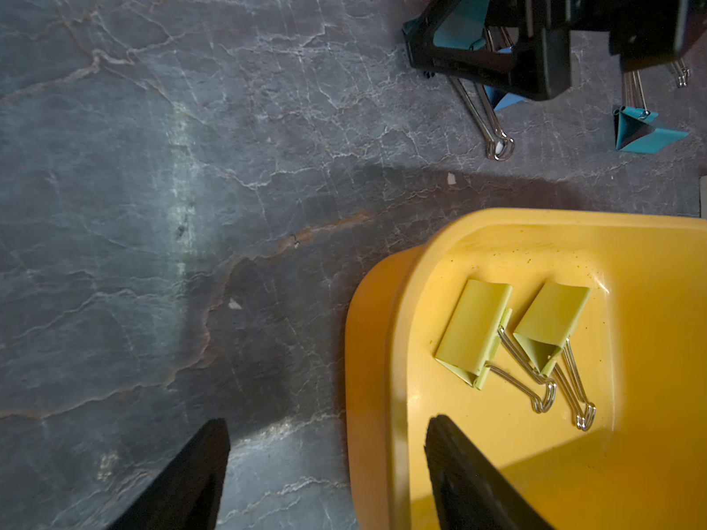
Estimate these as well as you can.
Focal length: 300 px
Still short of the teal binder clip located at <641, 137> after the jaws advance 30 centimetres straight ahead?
No
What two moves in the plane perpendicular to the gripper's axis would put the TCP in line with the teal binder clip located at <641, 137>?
25.1 centimetres to the right, then 6.5 centimetres up
